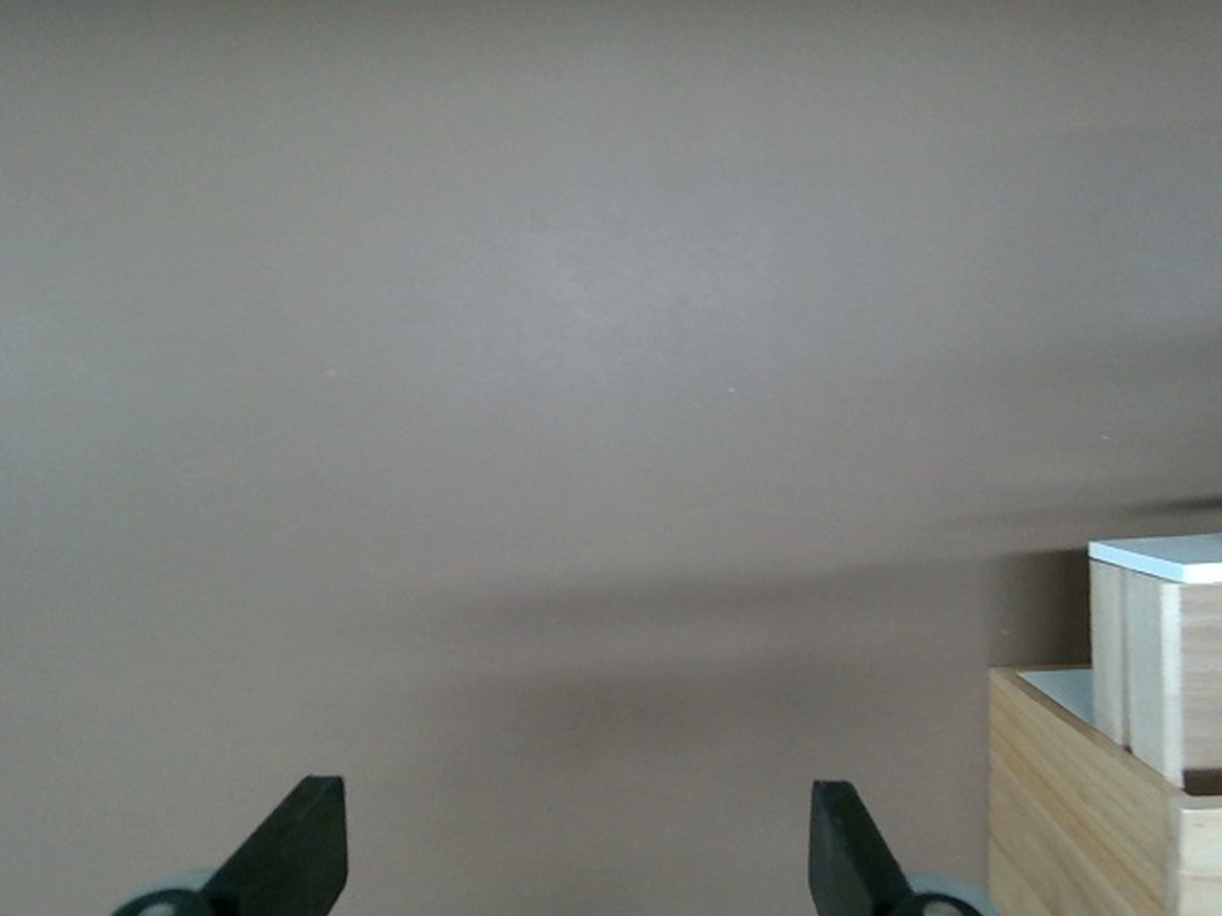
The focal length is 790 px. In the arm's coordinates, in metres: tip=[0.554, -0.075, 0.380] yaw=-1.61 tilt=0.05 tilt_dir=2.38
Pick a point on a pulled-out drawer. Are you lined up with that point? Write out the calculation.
Pulled-out drawer: at (1192, 655)
Spot straight below the gripper: (635, 516)
Gap right in the image: about 0.268 m
Gap up in the image: about -0.043 m
Image right, in the arm's axes = (cos(yaw), sin(yaw)) = (cos(-1.61), sin(-1.61)) = (-0.039, -0.999)
Image up, in the arm's axes = (-sin(yaw), cos(yaw)) = (0.999, -0.039)
Move = gap right * image right + gap up * image up = 0.268 * (-0.039, -0.999) + (-0.043) * (0.999, -0.039) = (-0.053, -0.266) m
Goal = tip + move = (0.554, -0.075) + (-0.053, -0.266) = (0.501, -0.341) m
Distance to move = sqrt((-0.053)^2 + (-0.266)^2) = 0.271 m
Lined up (within 0.02 m)? 0.271 >= 0.02, so no
